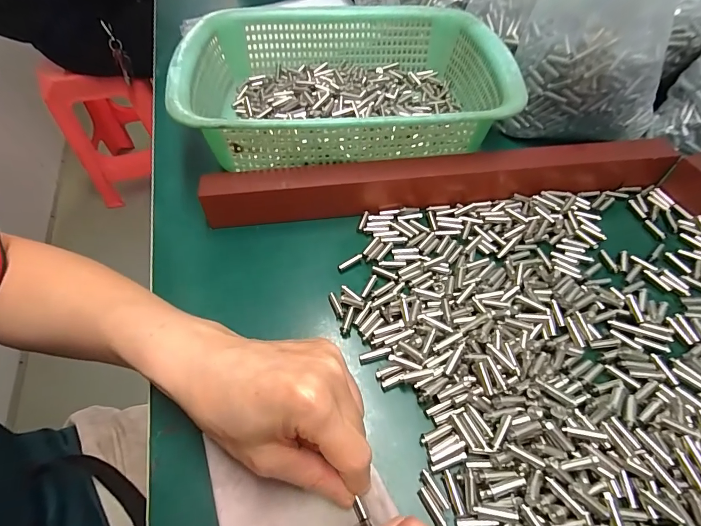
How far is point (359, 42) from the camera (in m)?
0.34
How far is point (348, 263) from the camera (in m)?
0.29
